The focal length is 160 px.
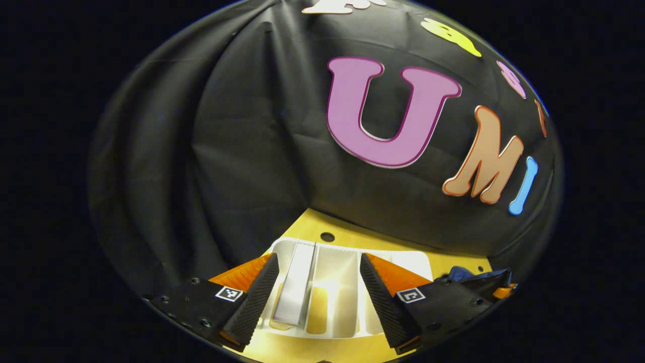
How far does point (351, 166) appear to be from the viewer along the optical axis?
0.46 metres

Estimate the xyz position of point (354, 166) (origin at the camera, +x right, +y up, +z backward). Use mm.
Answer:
(92, 59, -452)

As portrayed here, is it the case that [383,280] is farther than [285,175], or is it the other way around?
[285,175]

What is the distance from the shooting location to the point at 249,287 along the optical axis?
0.08m

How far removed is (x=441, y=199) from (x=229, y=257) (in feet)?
2.52

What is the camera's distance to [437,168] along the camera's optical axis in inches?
13.73

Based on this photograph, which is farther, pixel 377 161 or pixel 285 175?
pixel 285 175

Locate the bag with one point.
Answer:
(471, 275)

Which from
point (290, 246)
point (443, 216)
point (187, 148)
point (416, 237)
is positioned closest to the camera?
point (290, 246)

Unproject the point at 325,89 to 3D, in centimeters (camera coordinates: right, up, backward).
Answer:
(0.9, 30.1, -37.7)

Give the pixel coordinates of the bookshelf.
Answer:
(347,282)

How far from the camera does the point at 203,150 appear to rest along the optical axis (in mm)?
372

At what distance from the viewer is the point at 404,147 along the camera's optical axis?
1.066 ft

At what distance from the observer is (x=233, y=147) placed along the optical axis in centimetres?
42.3

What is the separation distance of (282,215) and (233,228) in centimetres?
19.7

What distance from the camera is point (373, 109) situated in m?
0.34

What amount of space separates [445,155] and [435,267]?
48.7 cm

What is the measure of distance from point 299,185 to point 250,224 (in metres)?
0.24

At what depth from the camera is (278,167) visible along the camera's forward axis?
524 mm
